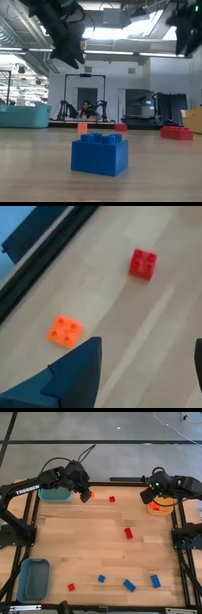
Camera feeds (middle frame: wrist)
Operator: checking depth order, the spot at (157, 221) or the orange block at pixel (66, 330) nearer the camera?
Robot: the orange block at pixel (66, 330)
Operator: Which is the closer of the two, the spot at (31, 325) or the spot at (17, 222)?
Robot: the spot at (31, 325)
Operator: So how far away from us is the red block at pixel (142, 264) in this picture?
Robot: 328mm
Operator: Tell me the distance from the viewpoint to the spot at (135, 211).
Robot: 375mm
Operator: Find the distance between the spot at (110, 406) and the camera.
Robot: 290mm
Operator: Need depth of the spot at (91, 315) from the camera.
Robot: 326mm
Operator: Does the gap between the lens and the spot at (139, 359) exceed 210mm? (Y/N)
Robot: Y
